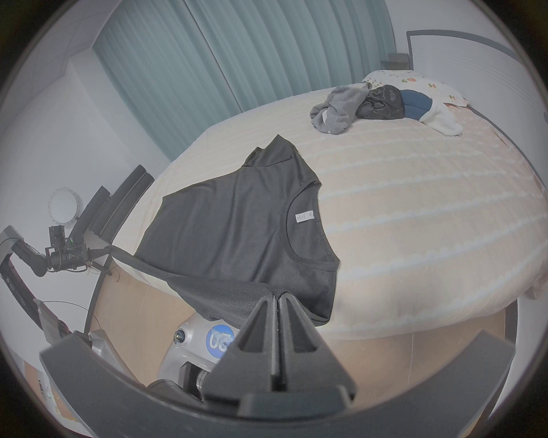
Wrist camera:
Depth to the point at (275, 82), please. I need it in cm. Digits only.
115.4

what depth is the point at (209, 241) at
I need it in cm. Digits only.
30.2

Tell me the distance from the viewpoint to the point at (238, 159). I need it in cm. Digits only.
51.2

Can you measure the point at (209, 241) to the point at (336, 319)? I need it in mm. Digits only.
274

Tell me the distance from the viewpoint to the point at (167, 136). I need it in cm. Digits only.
179.1

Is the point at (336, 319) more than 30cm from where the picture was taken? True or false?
false

